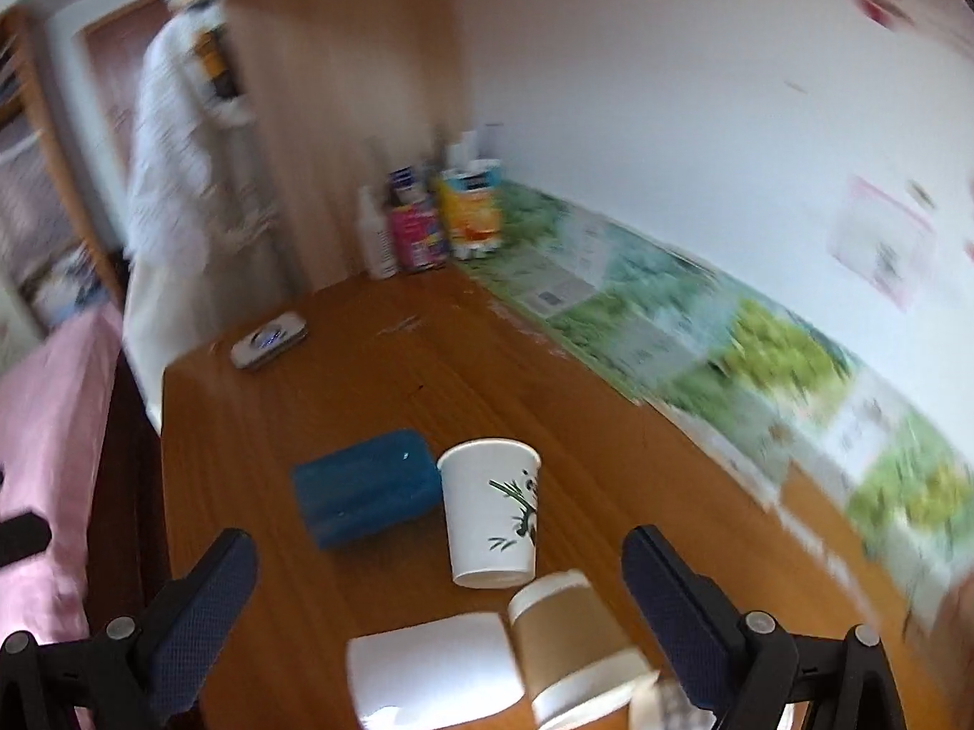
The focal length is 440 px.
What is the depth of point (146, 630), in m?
0.06
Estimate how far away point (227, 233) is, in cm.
55.7
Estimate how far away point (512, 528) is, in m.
0.26
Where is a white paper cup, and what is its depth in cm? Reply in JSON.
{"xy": [489, 477], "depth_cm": 27.4}
